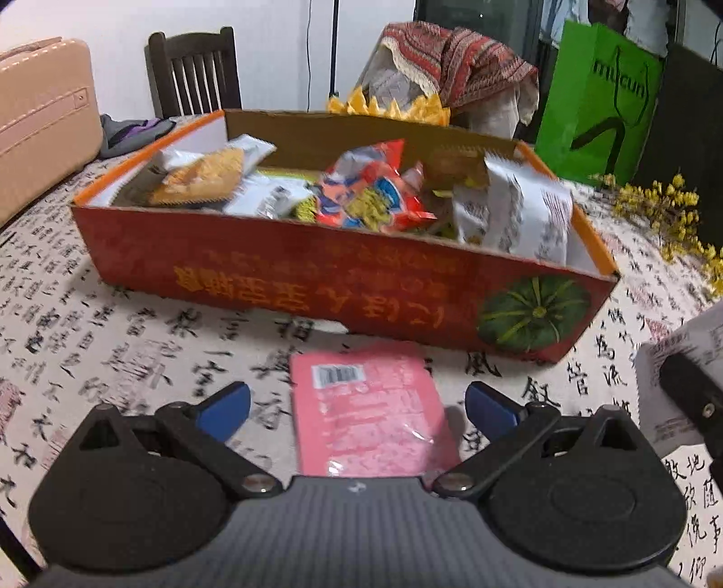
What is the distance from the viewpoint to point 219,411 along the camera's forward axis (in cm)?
10.7

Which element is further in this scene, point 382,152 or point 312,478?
point 382,152

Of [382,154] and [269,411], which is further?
[382,154]

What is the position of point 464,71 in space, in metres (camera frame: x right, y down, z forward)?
(0.323, -0.701, 0.820)

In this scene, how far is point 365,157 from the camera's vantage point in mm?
242

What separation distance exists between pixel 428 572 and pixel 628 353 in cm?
24.2

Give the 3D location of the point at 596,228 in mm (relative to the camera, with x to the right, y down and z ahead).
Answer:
(288, -88, 328)

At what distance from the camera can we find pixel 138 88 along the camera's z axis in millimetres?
592

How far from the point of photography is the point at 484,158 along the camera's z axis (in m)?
0.157

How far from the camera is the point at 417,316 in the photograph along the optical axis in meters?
0.169

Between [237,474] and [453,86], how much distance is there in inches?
43.24

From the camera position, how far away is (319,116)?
0.311 meters

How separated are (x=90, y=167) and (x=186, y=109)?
494mm

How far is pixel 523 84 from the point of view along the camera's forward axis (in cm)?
86.8

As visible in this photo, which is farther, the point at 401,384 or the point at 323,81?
the point at 323,81

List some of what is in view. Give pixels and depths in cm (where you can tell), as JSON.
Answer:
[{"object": "table", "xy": [113, 326], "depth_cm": 17.9}, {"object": "dark wooden chair", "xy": [194, 68], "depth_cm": 73.5}, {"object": "peach-coloured suitcase", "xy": [45, 121]}, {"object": "long red cardboard box", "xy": [316, 281], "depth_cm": 16.3}, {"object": "flat pink packet", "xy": [371, 407], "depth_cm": 15.4}]

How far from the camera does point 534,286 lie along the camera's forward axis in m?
0.142

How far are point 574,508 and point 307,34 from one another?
6.123 ft
